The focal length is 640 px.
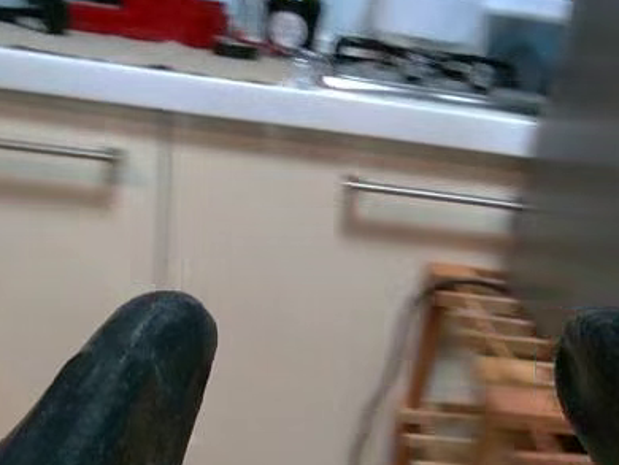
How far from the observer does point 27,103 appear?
2.133 ft

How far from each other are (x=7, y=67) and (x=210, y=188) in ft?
0.72

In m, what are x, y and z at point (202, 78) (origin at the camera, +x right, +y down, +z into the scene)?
(-0.104, -0.149, 0.644)

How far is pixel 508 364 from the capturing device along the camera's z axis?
1.636ft

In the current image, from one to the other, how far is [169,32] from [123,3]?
7.4cm

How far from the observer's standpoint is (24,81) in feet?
2.08

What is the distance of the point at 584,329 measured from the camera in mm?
95

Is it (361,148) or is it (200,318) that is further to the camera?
(361,148)

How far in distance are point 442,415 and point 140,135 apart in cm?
45.9

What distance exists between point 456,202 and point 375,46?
0.35m

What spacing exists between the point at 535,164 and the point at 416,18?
368 millimetres

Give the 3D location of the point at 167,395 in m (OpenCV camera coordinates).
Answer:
(-0.018, 0.021, 0.081)

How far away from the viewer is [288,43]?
1.06 metres

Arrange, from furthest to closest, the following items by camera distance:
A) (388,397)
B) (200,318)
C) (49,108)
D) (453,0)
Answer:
(453,0)
(388,397)
(49,108)
(200,318)

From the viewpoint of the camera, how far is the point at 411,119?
656 mm

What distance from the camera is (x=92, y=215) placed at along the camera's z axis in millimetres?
694

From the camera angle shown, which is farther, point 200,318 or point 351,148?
point 351,148

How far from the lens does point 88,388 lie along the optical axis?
7.0 cm

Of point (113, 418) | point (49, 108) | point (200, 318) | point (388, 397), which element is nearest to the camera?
point (113, 418)

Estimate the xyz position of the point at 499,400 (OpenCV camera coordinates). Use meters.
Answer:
(0.135, 0.120, 0.446)

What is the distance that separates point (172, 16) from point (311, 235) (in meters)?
0.44

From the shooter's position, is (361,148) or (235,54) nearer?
(361,148)

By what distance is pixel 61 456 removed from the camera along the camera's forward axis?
0.198ft
